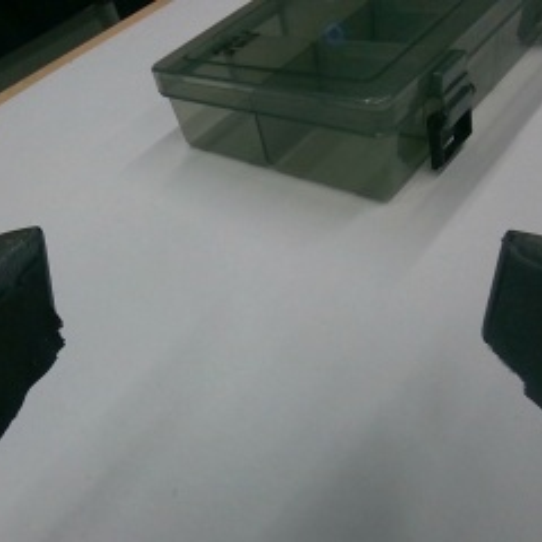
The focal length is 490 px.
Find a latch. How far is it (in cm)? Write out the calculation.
Position in the image: (452, 89)
Opposite edges: (446, 164), (453, 51)
Size in pixels = √((453 − 446)² + (164 − 51)²) = 113 px
Real size ≈ 4.2 cm
Distance = focal length × real size / size in pixels = 490 × 4.2 / 113 = 18.2 cm
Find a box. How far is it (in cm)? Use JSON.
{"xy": [326, 89], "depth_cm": 18.3}
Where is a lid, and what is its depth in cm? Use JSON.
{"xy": [373, 57], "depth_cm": 19.4}
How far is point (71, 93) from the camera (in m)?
0.386
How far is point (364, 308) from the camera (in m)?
0.165
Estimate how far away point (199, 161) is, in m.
0.262
